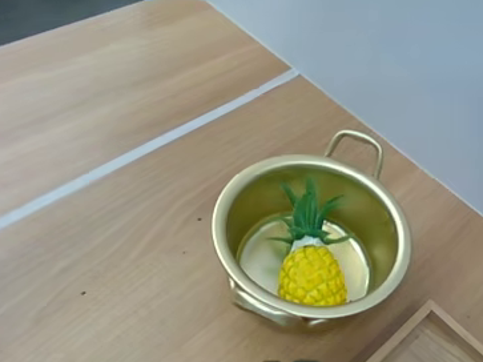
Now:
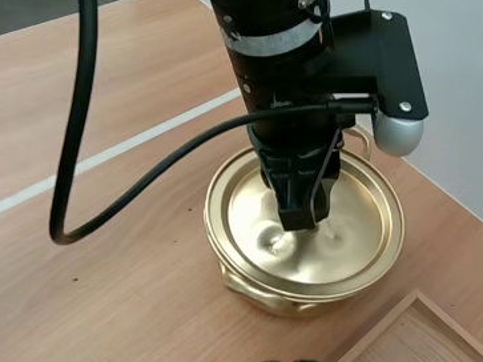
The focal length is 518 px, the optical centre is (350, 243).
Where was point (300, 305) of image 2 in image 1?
[310, 320]
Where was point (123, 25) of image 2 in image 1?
[132, 31]
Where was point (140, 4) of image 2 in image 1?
[149, 9]
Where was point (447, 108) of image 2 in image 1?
[462, 113]
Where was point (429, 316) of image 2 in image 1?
[443, 329]
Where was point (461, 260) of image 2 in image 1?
[476, 269]
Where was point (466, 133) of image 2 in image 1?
[482, 139]
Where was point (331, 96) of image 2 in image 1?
moved
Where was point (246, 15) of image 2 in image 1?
moved
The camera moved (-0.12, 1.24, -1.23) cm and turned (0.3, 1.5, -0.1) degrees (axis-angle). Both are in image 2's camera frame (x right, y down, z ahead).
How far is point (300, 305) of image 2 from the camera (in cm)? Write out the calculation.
Same point in image 1: (310, 320)
Lens distortion: small
With the camera's turn undone = (310, 320) rotated by (-0.3, -1.5, 0.1) degrees = (296, 323)
Parallax in y = 323 - 305 = 18 px
Pixels from centre = 323 - 243 = 80 px
Depth = (focal length · move down - pixels from centre · move ahead) / parallax = (518 · 1.24 - 80 · (-1.23)) / 18 = (642.32 - (-98.4)) / 18 = 740.72 / 18 = 41.2 cm
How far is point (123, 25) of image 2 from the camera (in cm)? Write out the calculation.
Same point in image 1: (132, 31)
Lens distortion: small
With the camera's turn undone = (132, 31) rotated by (-0.3, -1.5, 0.1) degrees = (117, 31)
Parallax in x = 117 - 123 = -6 px, too small to triangulate
Estimated depth ≈ 63.7 cm
